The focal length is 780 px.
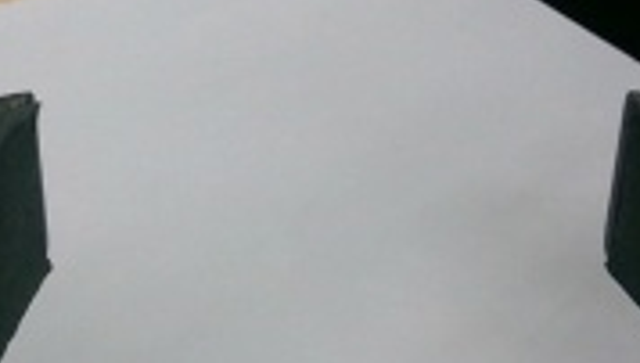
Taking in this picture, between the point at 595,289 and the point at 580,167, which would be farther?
the point at 580,167

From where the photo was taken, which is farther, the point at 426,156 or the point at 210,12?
the point at 210,12

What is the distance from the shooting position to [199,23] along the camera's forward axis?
19.98 inches

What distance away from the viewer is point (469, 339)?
0.383m

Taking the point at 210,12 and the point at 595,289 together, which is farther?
the point at 210,12

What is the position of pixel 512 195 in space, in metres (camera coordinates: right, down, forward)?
(0.111, 0.007, 0.467)

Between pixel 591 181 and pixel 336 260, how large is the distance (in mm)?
193

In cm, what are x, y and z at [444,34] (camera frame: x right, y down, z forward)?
(9.2, -11.1, 58.2)

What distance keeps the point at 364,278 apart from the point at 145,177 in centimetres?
12.1

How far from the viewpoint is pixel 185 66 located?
18.60 inches

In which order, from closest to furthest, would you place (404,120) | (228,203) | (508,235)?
(228,203) < (508,235) < (404,120)

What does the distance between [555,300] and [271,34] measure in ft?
0.798

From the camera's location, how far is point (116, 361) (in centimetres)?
32.4

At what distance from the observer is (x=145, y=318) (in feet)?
1.122

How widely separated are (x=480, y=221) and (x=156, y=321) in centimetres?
19.3

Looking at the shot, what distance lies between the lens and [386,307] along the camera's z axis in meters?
0.384

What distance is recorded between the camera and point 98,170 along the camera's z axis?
1.289 feet

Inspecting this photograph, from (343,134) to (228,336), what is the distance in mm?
162

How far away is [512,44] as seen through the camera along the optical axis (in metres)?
0.600

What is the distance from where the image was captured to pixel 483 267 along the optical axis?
0.420 metres

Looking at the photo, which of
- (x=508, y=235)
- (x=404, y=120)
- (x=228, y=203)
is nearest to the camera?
(x=228, y=203)

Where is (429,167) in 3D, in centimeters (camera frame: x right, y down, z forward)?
(6.3, -1.0, 46.7)

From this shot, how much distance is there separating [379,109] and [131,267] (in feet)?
0.664
